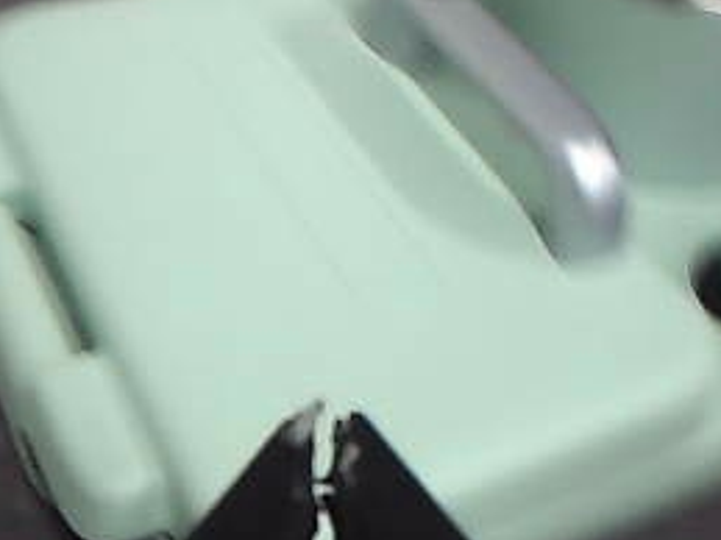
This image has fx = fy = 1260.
**What's the range from the camera to the point at (711, 374)? In inches, please. No need to be exact. Digits only.**
15

**What's the camera's distance to the point at (349, 438)? In inches, please. No need to be exact. Digits only.**
5

**Tell me the distance from the viewpoint to the point at (204, 59). In inches, please. No need to be exact. Digits only.**
18

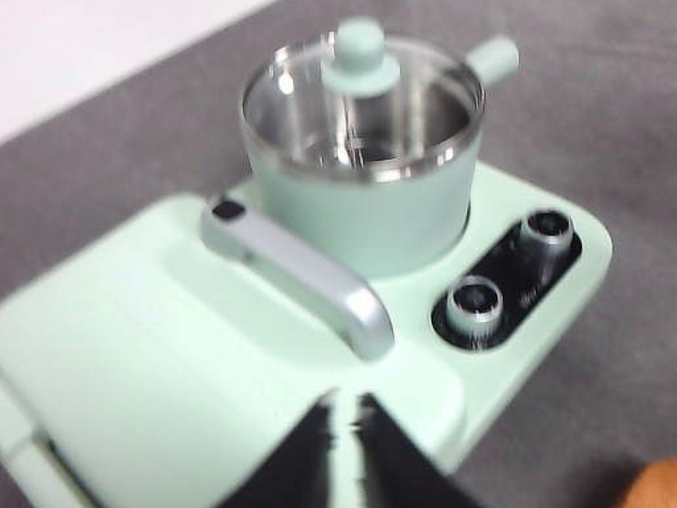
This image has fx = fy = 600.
**What's the range from the camera to the point at (29, 186)? In inches, please. No need to be exact. Digits only.**
23

**What's the camera's distance to the point at (384, 198)? In inches, please. No need to be exact. Digits only.**
14

**Tell me the distance from the viewpoint to the point at (663, 370). In inches, please. No need to be exact. Digits only.**
16

